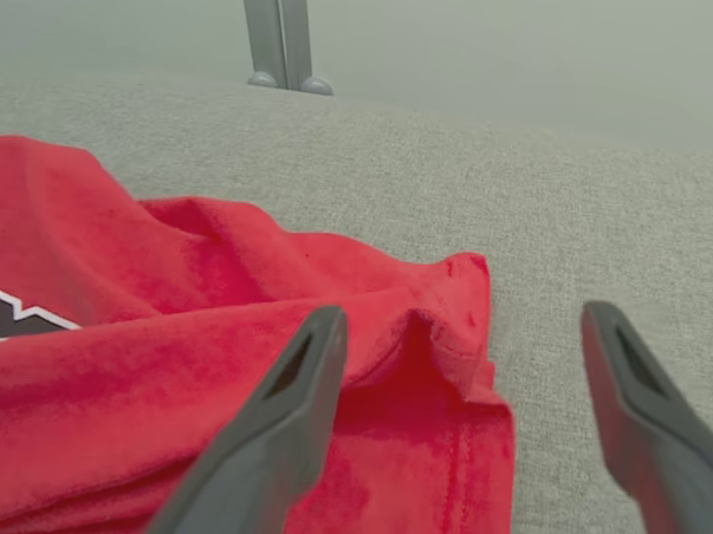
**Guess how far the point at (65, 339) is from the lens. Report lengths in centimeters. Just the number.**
16.8

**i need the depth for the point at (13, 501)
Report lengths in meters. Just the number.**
0.159

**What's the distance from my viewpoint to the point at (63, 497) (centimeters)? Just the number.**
16.1

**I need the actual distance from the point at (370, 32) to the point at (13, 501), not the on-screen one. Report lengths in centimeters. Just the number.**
61.7

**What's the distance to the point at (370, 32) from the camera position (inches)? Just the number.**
26.4

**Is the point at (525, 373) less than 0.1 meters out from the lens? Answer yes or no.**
no

